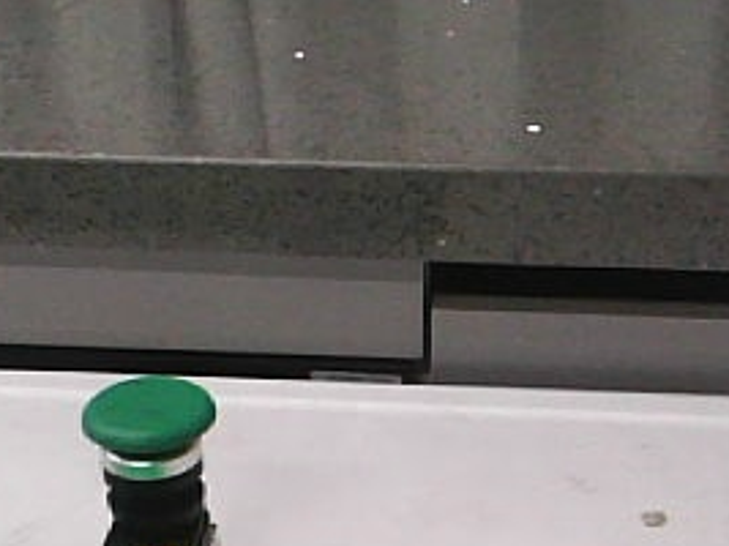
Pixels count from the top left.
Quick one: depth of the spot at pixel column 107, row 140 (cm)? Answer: 54.2cm.
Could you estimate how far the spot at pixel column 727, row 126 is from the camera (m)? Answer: 0.556m.
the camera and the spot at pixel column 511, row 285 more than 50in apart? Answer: No.
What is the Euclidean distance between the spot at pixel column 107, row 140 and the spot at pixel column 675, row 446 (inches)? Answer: 10.0in.
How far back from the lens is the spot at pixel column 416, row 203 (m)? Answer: 0.517m.
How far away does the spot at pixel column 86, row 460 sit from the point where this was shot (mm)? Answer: 505mm.
